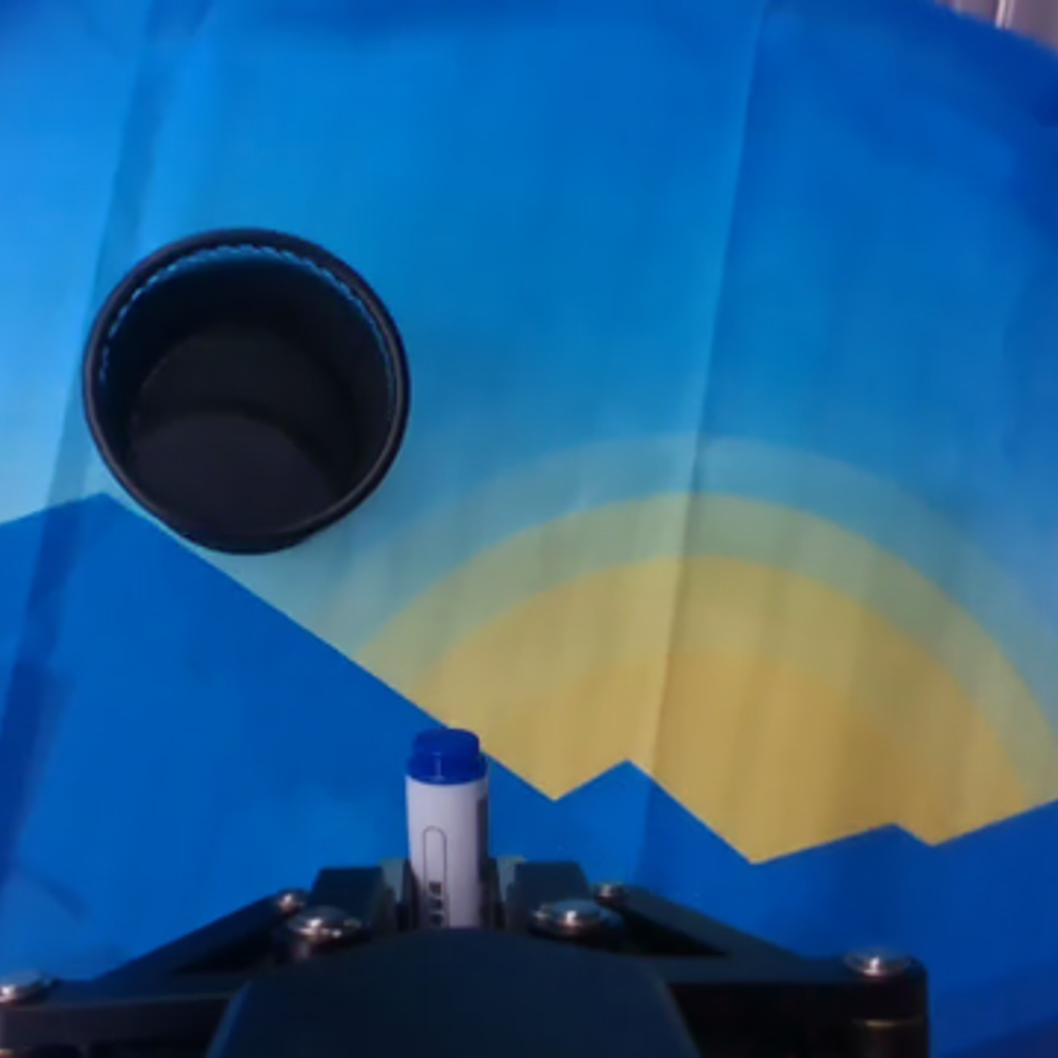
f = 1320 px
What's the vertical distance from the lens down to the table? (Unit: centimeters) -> 46.1 centimetres
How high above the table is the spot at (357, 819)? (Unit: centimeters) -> 0.0 centimetres
